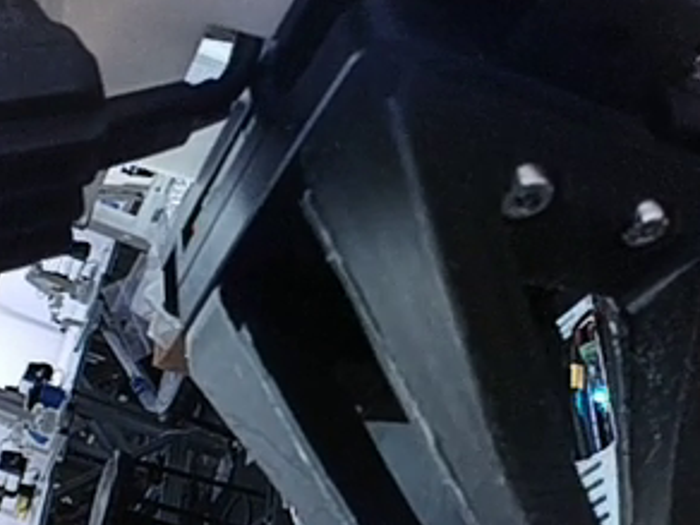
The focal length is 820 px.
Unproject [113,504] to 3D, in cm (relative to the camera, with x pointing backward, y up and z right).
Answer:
(-249.4, -76.3, -76.9)

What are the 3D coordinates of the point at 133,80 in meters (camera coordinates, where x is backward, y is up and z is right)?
(-0.114, 0.026, -0.031)

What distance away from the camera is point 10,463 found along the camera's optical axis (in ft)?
11.377

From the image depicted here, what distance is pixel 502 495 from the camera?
0.088 m

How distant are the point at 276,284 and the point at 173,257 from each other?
0.033 meters

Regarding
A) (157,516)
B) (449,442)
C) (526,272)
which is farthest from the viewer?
(157,516)

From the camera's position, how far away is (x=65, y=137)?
3.45 inches

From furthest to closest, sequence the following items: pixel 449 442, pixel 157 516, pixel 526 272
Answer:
pixel 157 516 > pixel 526 272 > pixel 449 442

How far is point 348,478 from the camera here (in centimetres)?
10.3

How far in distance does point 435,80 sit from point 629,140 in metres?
0.033

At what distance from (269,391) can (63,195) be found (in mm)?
39

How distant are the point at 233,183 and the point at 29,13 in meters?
0.044

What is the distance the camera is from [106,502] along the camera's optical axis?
2478 mm

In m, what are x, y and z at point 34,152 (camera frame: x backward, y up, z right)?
(-0.087, 0.012, -0.035)

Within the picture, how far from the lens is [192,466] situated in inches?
116.13

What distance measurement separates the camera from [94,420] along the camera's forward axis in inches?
129.74

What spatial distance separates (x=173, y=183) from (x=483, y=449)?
2.681 ft

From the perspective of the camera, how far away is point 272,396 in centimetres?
11.3

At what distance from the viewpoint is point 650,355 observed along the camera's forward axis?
11.1 centimetres

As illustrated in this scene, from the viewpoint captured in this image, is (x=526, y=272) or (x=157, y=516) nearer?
(x=526, y=272)
